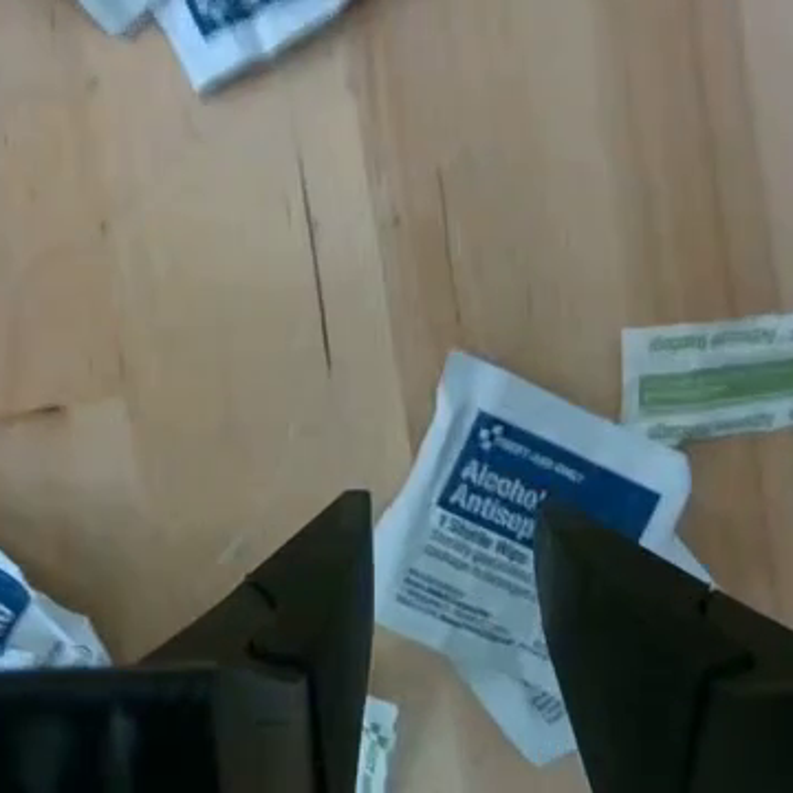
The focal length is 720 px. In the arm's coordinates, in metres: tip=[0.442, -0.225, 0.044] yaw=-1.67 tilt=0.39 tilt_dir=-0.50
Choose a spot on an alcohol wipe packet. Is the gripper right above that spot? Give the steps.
Alcohol wipe packet: pixel (516, 448)
Spot straight below the gripper: (435, 509)
Offset right in the picture ≈ 0.016 m
Offset up in the picture ≈ 0.012 m
Picture right, in the arm's axes = (cos(yaw), sin(yaw)) = (cos(-1.67), sin(-1.67)) = (-0.099, -0.995)
Picture up, in the arm's axes = (-sin(yaw), cos(yaw)) = (0.995, -0.099)
Move = offset right × picture right + offset up × picture up = 0.016 × (-0.099, -0.995) + 0.012 × (0.995, -0.099) = (0.010, -0.017) m
New position = tip + move = (0.442, -0.225) + (0.010, -0.017) = (0.452, -0.242) m
Distance to move = √(0.010² + (-0.017)²) = 0.01972 m
Lined up (within 0.02 m)? 0.01972 < 0.02, so yes
